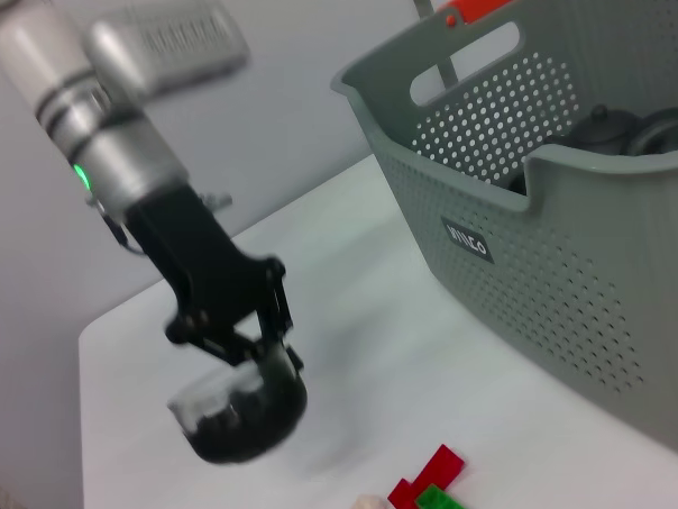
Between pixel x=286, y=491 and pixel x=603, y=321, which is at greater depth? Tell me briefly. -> That's pixel x=286, y=491.
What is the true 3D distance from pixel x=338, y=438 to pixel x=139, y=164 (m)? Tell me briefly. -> About 0.238 m apart.
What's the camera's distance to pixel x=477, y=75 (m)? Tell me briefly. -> It's roughly 0.593 m from the lens.
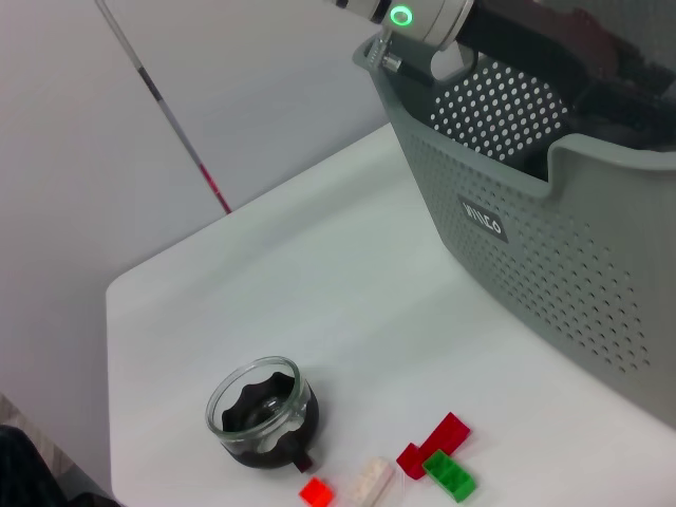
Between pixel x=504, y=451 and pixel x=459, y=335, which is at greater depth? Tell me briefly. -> That's pixel x=459, y=335.
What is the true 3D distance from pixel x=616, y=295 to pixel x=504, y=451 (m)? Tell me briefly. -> About 0.132 m apart.
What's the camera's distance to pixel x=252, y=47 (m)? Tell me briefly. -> It's roughly 0.779 m from the lens.
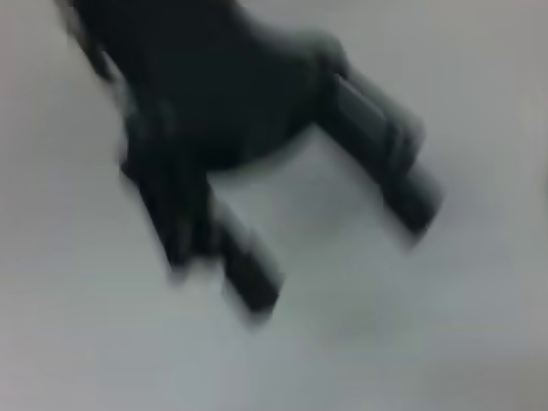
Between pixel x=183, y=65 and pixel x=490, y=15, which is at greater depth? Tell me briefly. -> That's pixel x=490, y=15.
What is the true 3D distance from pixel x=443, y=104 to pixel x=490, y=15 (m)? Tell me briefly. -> About 0.086 m apart.
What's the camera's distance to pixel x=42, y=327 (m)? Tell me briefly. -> It's roughly 0.415 m from the lens.
